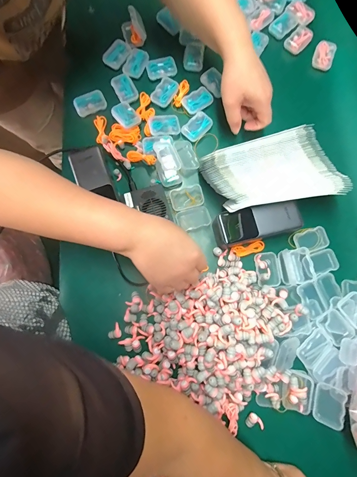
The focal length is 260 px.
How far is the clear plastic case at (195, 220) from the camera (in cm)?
44.2
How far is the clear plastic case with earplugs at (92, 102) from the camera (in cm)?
48.1
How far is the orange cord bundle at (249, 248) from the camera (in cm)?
43.2
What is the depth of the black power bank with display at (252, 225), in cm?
42.0
